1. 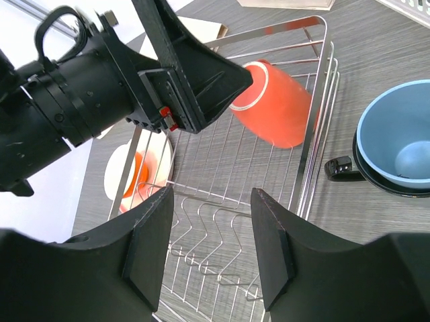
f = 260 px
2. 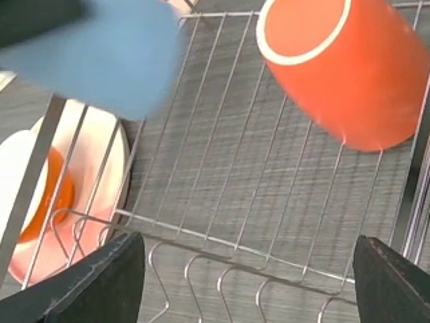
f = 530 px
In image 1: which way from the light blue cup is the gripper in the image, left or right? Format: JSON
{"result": "left"}
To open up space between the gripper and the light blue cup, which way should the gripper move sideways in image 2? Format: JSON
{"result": "right"}
